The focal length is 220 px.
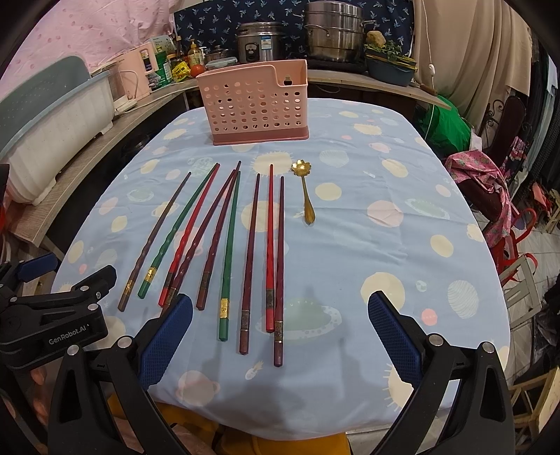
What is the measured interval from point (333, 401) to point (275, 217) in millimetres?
205

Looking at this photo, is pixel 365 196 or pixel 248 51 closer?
pixel 365 196

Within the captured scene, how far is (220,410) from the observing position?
0.133m

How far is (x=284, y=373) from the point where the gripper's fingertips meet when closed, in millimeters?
82

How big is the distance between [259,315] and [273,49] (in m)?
1.139

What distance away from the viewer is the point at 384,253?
21.7 centimetres

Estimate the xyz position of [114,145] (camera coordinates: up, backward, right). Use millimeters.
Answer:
(217, -373, -399)

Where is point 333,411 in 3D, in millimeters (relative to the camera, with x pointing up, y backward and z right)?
(-143, -129, 42)

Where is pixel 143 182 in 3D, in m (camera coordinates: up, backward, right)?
(0.097, -0.335, -0.256)

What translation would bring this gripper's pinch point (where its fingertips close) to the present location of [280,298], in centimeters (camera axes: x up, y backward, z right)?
(-2.2, -6.6, -0.2)

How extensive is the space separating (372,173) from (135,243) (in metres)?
0.357

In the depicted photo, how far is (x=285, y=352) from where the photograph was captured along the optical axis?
0.165m

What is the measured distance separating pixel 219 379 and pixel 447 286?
0.813 ft

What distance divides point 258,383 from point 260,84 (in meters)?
0.390

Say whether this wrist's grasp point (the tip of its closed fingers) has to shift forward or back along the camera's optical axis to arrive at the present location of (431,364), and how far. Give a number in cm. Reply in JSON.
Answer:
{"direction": "back", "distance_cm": 7.8}

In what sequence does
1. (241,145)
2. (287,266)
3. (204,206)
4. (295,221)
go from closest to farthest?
(287,266), (295,221), (204,206), (241,145)

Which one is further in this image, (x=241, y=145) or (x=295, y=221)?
(x=241, y=145)

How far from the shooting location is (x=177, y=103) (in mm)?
684

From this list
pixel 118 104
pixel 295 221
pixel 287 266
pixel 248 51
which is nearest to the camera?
pixel 287 266

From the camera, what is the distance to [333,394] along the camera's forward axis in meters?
0.138

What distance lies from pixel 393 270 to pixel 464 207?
0.659 feet

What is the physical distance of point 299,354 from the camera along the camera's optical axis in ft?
0.538

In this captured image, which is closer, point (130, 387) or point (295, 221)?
point (130, 387)

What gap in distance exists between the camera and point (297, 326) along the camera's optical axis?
18.0 cm

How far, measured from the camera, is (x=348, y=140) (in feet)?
1.186

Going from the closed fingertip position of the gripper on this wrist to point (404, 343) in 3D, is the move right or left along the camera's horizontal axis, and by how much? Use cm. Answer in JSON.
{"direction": "right", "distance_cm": 4.8}

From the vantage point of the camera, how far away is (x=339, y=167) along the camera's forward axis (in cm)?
31.1
